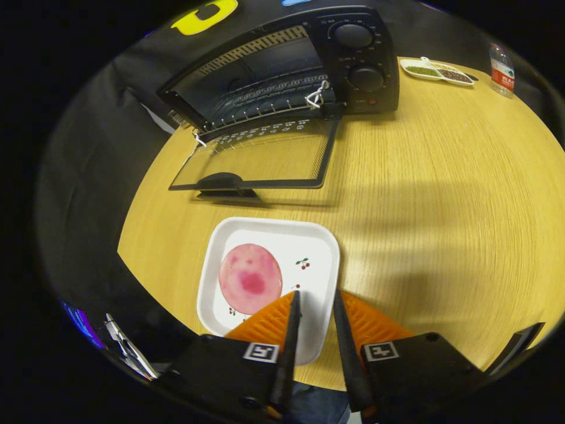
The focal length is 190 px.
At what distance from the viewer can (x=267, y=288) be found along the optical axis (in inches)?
6.78

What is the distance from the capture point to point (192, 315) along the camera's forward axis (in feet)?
0.701

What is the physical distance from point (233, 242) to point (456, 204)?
0.243 meters

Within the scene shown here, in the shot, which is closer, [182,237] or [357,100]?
[357,100]

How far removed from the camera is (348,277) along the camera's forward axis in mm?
149

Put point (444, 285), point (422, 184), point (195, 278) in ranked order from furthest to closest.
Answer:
point (195, 278)
point (422, 184)
point (444, 285)

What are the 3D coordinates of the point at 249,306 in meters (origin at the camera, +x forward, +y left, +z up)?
(0.171, 0.039, -0.110)

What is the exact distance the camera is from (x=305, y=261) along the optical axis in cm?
17.0

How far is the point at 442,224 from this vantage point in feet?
0.407

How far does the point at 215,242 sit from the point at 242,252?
3.8cm

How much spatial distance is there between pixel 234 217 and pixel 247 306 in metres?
0.112

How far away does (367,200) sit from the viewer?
167 millimetres

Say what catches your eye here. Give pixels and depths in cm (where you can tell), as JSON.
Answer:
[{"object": "handle", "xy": [220, 181], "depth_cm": 20.6}, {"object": "round wooden table", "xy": [438, 194], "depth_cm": 13.5}, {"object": "bottle", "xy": [501, 70]}, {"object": "white square plate", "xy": [314, 242], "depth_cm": 17.3}, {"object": "toaster oven", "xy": [344, 65]}, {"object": "wire rack", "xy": [256, 98]}]

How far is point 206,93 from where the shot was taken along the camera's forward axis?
26.0 centimetres

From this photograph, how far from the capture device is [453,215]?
4.75 inches

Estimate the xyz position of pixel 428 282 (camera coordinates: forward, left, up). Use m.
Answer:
(0.113, -0.119, -0.070)

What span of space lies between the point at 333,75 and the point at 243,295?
0.952 ft

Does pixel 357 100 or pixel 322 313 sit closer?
pixel 322 313
